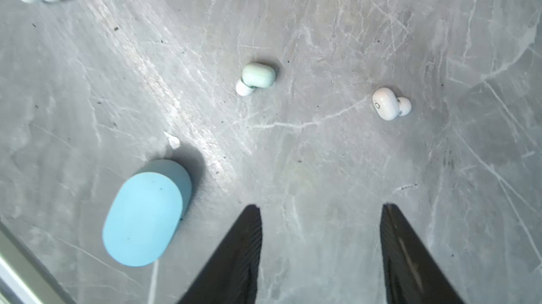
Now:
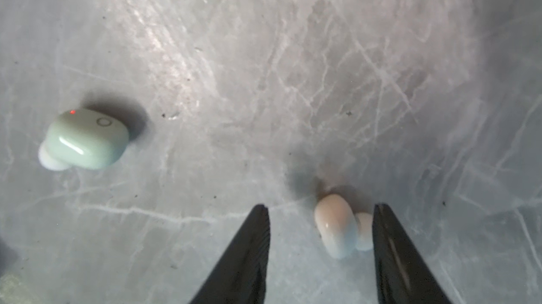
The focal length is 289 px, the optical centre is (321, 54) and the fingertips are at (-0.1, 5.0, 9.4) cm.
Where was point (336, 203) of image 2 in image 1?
[384, 91]
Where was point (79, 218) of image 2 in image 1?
[247, 135]
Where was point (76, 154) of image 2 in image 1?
[258, 79]
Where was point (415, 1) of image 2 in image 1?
out of view
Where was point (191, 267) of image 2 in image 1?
[309, 159]
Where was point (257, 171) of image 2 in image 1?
[338, 85]
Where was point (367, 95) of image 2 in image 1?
[385, 29]
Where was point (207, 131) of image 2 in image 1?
[310, 66]
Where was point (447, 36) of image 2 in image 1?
out of view
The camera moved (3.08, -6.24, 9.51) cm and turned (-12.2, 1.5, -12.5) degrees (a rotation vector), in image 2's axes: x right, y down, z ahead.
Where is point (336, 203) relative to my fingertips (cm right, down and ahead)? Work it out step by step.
Same point in image 1: (384, 91)
Lens distortion: small
Without the rotation = (384, 91) rotated by (12.2, -1.5, 12.5) degrees = (373, 41)
Parallax in y = 41 - 203 = -162 px
Pixels from centre = 41 - 54 = -13 px
Depth = (focal length * move down - pixels from centre * move ahead) / parallax = (289 * (-6.24) - (-13) * 9.51) / (-162) = (-1803.36 - (-123.63)) / (-162) = -1679.73 / (-162) = 10.4 cm
Right of the camera ≈ 0.6 cm
Down from the camera ≈ 5.0 cm
Offset = (right, down, depth) - fingertips = (0.6, 5.0, 10.4) - (-0.1, 5.0, 9.4) = (0.7, 0.0, 1.0) cm
Between the fingers? maybe
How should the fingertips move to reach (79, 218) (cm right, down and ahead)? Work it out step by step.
Same point in image 1: (247, 135)
Lens distortion: small
Without the rotation = (247, 135) rotated by (12.2, -1.5, 12.5) degrees = (232, 54)
Parallax in y = 54 - 218 = -164 px
Pixels from centre = 54 - 54 = 0 px
Depth = (focal length * move down - pixels from centre * move ahead) / parallax = (289 * (-6.24) - 0 * 9.51) / (-164) = (-1803.36 - 0) / (-164) = -1803.36 / (-164) = 11.0 cm
Right of the camera ≈ -9.2 cm
Down from the camera ≈ 5.9 cm
Offset = (right, down, depth) - fingertips = (-9.2, 5.9, 11.0) - (-0.1, 5.0, 9.4) = (-9.1, 0.9, 1.6) cm
Between the fingers? no
